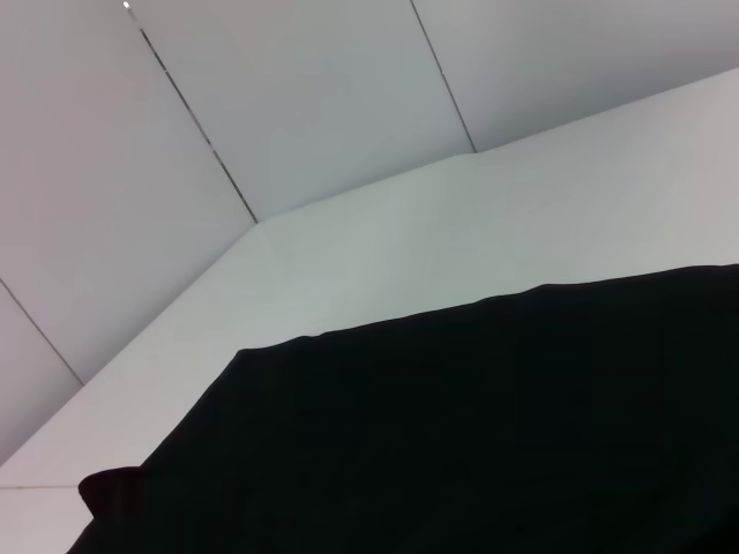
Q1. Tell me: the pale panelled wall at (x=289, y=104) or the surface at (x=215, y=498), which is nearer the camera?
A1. the surface at (x=215, y=498)

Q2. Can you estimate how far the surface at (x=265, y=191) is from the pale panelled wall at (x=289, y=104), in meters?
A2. roughly 0.159m

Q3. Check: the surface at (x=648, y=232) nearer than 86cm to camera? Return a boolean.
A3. true

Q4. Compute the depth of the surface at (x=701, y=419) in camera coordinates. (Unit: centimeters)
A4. roughly 36.9cm

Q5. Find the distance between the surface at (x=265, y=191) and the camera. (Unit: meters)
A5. roughly 1.107m

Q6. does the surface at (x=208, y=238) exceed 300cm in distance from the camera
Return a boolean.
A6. false

